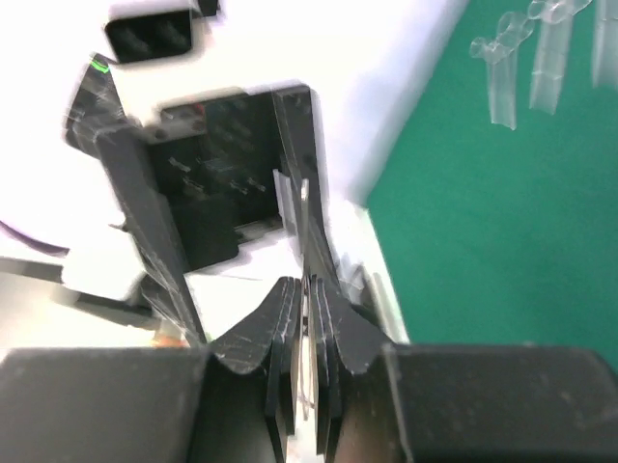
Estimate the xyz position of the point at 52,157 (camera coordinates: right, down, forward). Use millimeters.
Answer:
(-498, -142, 736)

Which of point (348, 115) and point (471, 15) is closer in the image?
point (471, 15)

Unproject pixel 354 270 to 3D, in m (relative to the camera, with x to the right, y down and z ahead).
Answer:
(0.098, 0.083, 0.780)

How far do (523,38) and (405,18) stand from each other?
0.766 ft

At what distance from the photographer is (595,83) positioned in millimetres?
346

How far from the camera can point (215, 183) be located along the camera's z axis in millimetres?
214

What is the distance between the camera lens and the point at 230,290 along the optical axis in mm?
548

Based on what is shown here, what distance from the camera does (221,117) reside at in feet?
0.658

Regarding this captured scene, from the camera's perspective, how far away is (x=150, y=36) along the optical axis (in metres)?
0.184

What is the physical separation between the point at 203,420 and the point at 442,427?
0.061 ft

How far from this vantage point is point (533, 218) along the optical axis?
1.257 ft

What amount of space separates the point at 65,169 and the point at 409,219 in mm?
675

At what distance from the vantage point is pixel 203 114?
197mm

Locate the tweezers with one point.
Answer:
(302, 217)

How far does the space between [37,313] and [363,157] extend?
81.29 inches

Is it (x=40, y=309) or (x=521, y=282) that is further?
(x=40, y=309)

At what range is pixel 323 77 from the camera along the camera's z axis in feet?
2.206
